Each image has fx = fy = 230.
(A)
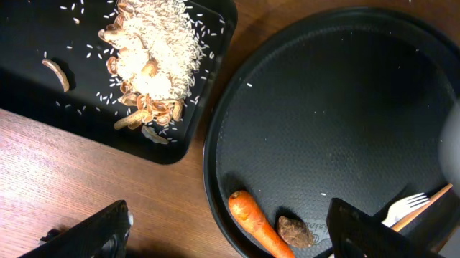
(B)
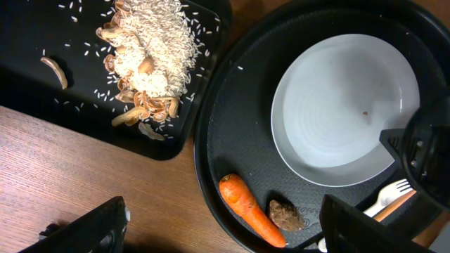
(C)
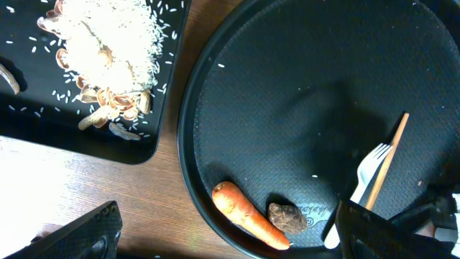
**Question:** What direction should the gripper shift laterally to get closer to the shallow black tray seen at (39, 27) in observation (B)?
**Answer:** Left.

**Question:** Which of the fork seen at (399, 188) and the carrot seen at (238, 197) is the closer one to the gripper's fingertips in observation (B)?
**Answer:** The carrot.

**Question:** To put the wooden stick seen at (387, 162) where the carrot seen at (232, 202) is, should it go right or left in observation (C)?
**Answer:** Left.

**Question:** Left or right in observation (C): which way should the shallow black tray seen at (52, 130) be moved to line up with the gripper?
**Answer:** Right.

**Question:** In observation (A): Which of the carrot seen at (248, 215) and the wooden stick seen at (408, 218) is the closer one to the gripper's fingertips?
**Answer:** The carrot.

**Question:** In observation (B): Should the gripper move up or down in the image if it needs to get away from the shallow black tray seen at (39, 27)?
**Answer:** Down.

